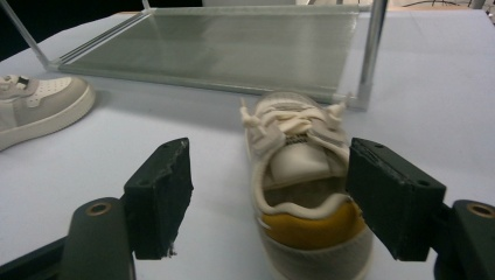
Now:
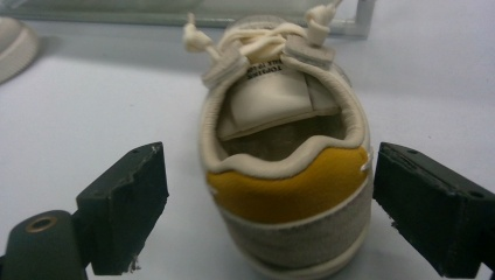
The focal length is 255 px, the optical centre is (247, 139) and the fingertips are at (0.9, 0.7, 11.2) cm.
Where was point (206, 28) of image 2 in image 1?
[236, 93]
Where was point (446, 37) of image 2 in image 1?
[429, 114]
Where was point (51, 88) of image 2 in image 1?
[106, 135]
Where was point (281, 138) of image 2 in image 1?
[303, 190]
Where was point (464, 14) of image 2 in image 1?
[441, 96]
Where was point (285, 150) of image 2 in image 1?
[306, 198]
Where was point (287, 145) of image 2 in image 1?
[308, 195]
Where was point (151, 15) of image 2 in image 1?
[190, 80]
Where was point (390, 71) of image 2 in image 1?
[385, 139]
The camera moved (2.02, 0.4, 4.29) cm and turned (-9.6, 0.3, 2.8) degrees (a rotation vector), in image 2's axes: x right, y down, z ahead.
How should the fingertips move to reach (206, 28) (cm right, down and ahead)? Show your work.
In image 1: (236, 93)
Lens distortion: small
With the camera's turn undone = (236, 93) rotated by (9.6, -0.3, -2.8) degrees = (231, 48)
Shift in x = 231 - 206 = 25 px
Pixels from centre = 231 - 247 = -16 px
Depth = (focal length * move right - pixels from centre * move ahead) / shift = (255 * 2.02 - (-16) * 4.29) / 25 = (515.1 - (-68.64)) / 25 = 583.74 / 25 = 23.3 cm
Right of the camera = (x - centre x) * depth / focal length = (206 - 247) * 23.3 / 255 = -3.7 cm
Down from the camera = (y - centre y) * depth / focal length = (28 - 139) * 23.3 / 255 = -10.1 cm
From the fingertips = (right, down, depth) - fingertips = (-3.7, -10.1, 23.3) - (0.9, 0.7, 11.2) = (-4.6, -10.8, 12.1) cm
Between the fingers? no
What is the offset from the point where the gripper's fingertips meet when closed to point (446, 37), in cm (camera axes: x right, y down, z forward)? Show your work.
In image 1: (429, 114)
Lens distortion: small
With the camera's turn undone = (429, 114) rotated by (9.6, -0.3, -2.8) degrees = (431, 61)
Shift in y = 61 - 37 = 24 px
Pixels from centre = 61 - 139 = -78 px
Depth = (focal length * move down - pixels from centre * move ahead) / shift = (255 * 0.4 - (-78) * 4.29) / 24 = (102 - (-334.62)) / 24 = 436.62 / 24 = 18.2 cm
Right of the camera: about 14.4 cm
Down from the camera: about -7.4 cm
From the fingertips = (right, down, depth) - fingertips = (14.4, -7.4, 18.2) - (0.9, 0.7, 11.2) = (13.5, -8.1, 7.0) cm
Between the fingers? no
